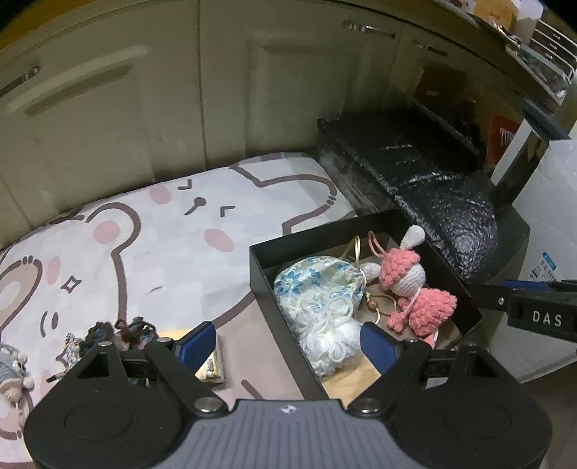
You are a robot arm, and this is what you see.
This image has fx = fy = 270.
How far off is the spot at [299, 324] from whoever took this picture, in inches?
9.8 in
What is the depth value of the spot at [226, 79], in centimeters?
31.0 cm
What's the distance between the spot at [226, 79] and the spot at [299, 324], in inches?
13.4 in
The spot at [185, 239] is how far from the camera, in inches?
13.2 in
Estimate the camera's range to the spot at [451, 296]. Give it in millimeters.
257 mm
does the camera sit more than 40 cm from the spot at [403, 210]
No
